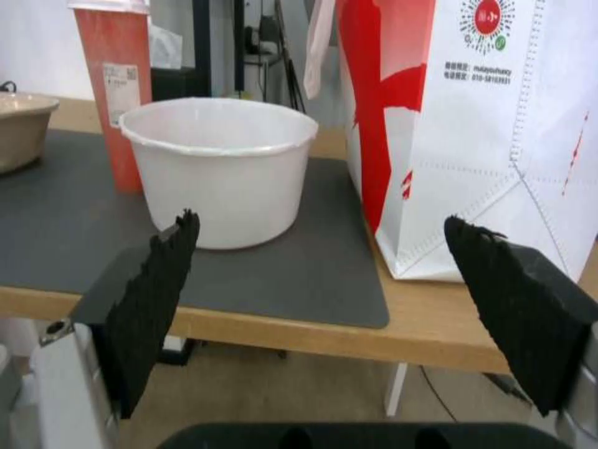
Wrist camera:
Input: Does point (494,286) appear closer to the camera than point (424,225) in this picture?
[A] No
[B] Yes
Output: [B]
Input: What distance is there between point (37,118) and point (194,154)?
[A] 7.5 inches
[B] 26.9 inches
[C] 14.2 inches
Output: [C]
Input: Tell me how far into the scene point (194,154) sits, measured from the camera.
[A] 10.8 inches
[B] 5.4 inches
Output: [A]
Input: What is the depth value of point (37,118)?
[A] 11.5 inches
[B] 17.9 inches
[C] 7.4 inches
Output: [B]
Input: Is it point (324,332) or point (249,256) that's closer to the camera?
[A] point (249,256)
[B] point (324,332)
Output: [B]
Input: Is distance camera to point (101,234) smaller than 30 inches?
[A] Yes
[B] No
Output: [A]
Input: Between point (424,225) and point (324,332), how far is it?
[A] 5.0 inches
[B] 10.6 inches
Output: [A]
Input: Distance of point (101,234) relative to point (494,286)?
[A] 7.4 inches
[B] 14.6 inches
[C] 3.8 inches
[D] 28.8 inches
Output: [B]
